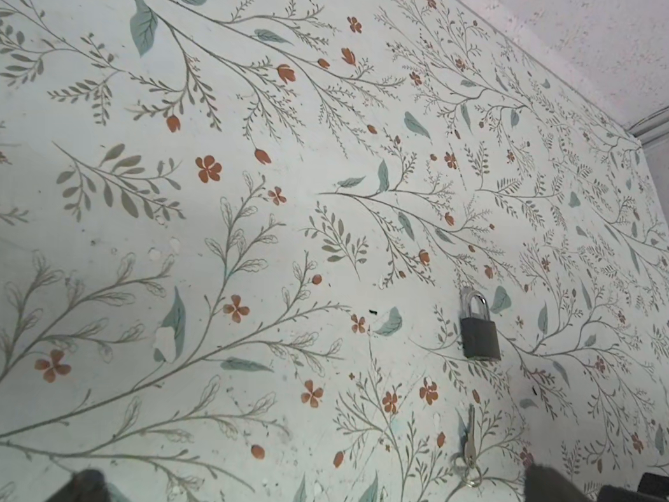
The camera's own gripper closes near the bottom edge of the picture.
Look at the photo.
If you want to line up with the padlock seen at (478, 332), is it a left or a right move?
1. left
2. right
2
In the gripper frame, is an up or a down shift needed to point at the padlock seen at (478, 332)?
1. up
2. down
2
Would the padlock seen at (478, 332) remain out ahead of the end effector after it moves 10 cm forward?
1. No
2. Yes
2
